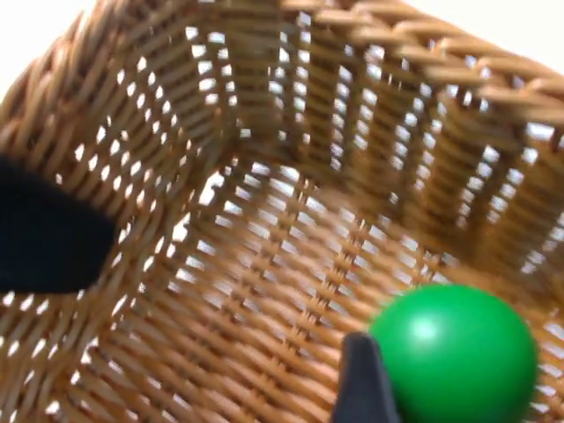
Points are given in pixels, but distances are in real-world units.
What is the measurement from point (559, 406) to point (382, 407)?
128mm

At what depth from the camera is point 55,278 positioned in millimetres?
141

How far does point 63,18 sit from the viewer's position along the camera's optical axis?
0.320 m

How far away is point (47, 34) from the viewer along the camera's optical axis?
317mm

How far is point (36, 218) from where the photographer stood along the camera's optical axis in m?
0.133

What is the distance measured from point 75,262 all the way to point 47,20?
234mm

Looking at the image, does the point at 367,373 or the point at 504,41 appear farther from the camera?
the point at 504,41

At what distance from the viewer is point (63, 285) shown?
14.3 cm

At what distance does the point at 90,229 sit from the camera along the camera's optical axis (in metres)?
0.147

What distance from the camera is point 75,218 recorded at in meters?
0.142

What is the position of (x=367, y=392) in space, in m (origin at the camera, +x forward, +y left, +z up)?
(0.091, -0.015, -0.028)

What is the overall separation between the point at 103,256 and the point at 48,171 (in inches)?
1.20

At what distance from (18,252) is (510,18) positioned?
0.975ft

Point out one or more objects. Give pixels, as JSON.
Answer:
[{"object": "ball", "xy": [454, 353]}]

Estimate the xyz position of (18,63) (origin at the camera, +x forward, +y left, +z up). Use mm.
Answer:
(311, 151, 94)

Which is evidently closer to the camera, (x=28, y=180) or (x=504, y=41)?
(x=28, y=180)

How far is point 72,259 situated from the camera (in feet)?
0.472
